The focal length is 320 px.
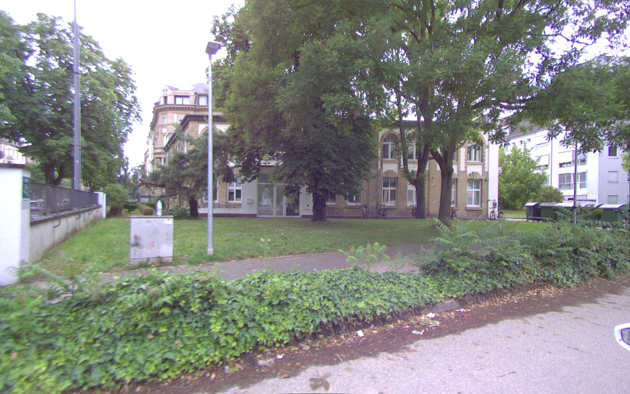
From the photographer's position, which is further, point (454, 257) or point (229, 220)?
point (229, 220)

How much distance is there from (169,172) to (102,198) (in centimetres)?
888

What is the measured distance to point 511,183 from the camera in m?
39.3

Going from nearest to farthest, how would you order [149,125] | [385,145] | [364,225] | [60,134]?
[364,225] < [60,134] < [385,145] < [149,125]

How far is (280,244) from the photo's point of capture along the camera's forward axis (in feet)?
28.5

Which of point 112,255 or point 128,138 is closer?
point 112,255

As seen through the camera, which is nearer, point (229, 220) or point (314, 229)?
point (314, 229)

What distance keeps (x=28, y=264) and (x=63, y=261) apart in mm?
557

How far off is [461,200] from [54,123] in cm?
3220

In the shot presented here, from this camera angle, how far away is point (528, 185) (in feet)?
129

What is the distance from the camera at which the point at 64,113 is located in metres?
24.5

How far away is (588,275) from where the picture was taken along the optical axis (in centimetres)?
620

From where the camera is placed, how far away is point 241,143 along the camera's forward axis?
1840 cm

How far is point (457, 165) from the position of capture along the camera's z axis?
88.3 feet

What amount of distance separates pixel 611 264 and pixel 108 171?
6271 centimetres

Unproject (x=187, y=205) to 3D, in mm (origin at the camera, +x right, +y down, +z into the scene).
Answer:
(-9757, 397, 24181)

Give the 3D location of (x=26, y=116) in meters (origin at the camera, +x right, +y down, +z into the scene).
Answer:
(-20.12, -5.50, 22.35)

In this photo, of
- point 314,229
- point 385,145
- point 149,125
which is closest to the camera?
point 314,229

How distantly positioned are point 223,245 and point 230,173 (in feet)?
47.2

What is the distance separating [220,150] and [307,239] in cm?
1153

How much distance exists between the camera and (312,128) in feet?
33.3

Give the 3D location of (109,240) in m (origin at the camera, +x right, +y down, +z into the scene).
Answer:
(-5.73, 1.10, 8.91)

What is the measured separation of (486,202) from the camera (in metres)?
26.9
